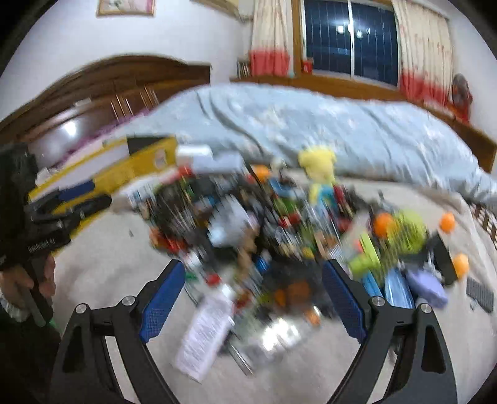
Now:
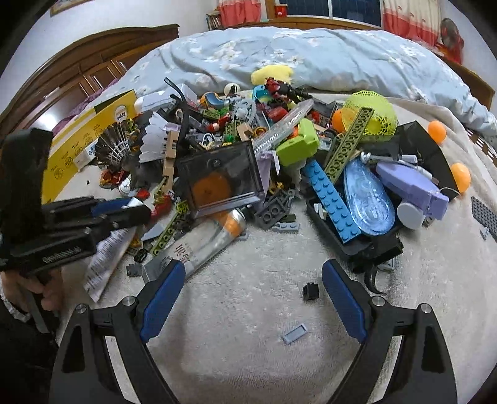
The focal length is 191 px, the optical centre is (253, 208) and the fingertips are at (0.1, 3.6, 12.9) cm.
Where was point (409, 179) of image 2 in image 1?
[427, 284]
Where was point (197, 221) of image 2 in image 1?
[277, 311]
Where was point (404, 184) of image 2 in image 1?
[424, 289]
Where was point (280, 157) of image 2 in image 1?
[353, 272]
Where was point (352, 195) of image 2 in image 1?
[390, 295]
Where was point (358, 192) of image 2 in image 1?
[393, 292]
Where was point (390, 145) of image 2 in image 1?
[418, 257]
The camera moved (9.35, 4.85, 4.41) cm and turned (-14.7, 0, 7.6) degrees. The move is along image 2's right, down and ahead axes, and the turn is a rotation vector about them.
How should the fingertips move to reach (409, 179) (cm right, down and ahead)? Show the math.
Same point in image 1: (427, 284)
Lens distortion: too large to triangulate
Depth ≈ 11.2 cm
Right of the camera ≈ 12.5 cm
Down from the camera ≈ -2.3 cm
From the fingertips = (right, down, depth) - fingertips = (12.5, -2.3, 11.2) - (0.1, 3.6, 12.9) = (12.4, -5.9, -1.7) cm
Between the fingers? no
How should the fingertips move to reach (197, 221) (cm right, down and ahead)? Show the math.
Same point in image 1: (277, 311)
Lens distortion: too large to triangulate
Depth ≈ 16.2 cm
Right of the camera = (x - centre x) · depth / focal length = (197 - 253) · 16.2 / 191 = -4.7 cm
Down from the camera = (y - centre y) · depth / focal length = (221 - 208) · 16.2 / 191 = 1.1 cm
From the fingertips = (right, down, depth) - fingertips = (-4.7, 1.1, 16.2) - (0.1, 3.6, 12.9) = (-4.8, -2.5, 3.3) cm
Between the fingers? no
